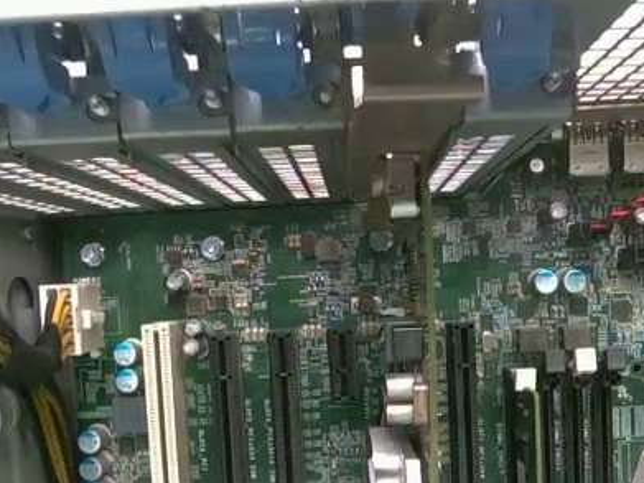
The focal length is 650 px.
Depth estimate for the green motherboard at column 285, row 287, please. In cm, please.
22.6
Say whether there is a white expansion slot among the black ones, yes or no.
Yes, there is.
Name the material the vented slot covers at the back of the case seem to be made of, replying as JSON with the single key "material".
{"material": "metal"}
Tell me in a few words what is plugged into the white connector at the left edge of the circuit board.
A bundle of yellow and black wires
